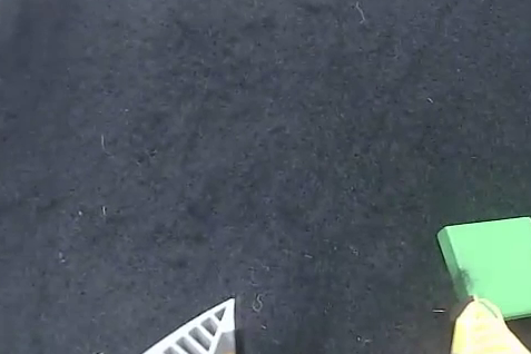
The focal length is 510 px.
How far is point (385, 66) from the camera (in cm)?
21.6
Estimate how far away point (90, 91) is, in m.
0.197
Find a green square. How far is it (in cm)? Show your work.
Pixel: (500, 267)
Opposite edges: (484, 222), (518, 317)
Size in the image = sqrt((518 - 484)^2 + (317 - 222)^2) = 101 px
Actual size: about 3.4 cm
Depth = focal length * actual size / size in the image = 510 * 3.4 / 101 = 17.2 cm
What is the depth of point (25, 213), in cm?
17.5
